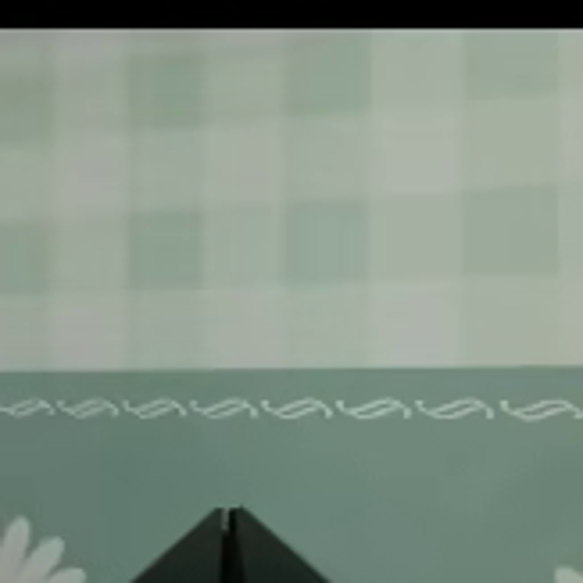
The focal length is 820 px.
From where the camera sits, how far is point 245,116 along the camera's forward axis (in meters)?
0.410

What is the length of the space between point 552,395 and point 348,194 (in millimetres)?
129

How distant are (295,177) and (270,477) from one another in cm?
14.6

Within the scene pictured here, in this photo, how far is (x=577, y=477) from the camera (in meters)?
0.363

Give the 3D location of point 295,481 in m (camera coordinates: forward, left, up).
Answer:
(0.389, -0.002, -0.091)

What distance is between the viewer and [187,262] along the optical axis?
0.411m

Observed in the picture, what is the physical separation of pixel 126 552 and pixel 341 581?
11.1cm

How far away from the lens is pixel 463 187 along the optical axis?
15.20 inches

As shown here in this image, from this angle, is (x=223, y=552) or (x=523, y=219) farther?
(x=523, y=219)

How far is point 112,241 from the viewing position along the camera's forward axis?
42.1cm

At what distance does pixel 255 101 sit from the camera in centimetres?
41.0

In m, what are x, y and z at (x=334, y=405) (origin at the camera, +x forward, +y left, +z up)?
(0.388, -0.020, -0.054)

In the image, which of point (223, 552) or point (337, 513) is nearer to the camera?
point (223, 552)

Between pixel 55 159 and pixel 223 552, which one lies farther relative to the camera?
pixel 55 159

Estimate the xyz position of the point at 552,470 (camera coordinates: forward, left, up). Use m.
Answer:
(0.366, -0.114, -0.079)

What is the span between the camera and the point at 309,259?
398 mm

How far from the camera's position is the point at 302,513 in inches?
15.26

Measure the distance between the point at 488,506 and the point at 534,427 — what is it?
4.1 cm

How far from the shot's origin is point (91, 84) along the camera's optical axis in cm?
42.8

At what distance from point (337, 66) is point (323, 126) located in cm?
2.9

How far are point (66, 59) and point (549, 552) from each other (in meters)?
0.337
